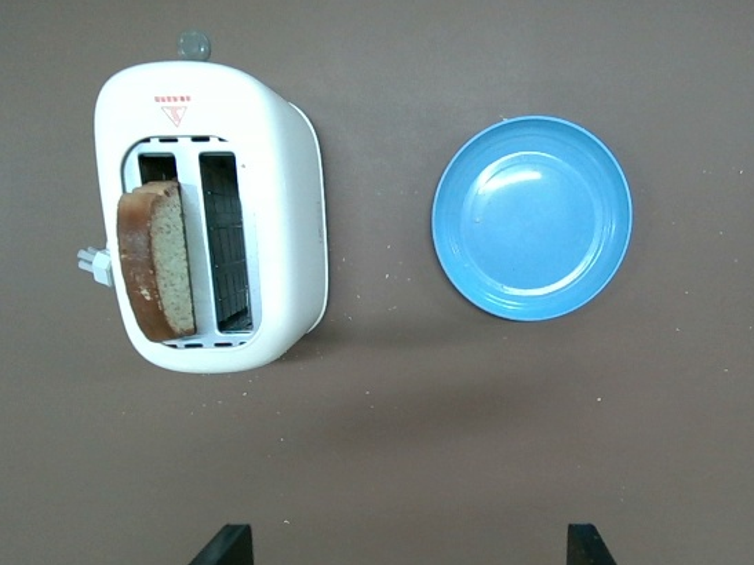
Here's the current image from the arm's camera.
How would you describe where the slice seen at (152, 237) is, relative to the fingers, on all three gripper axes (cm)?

Head 17.2 cm left, 10.7 cm up and 17.4 cm forward.

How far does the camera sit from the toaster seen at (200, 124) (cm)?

It's 36.3 cm away.

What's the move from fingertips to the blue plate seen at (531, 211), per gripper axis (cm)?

Move 9.6 cm right, 15.2 cm up and 39.1 cm forward.

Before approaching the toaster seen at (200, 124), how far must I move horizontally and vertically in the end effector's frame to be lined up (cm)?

To line the gripper up with the toaster seen at (200, 124) in its own frame, it should move 15.8 cm left and 18.7 cm up.

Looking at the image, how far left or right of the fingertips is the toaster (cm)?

Should be 15.8 cm left.

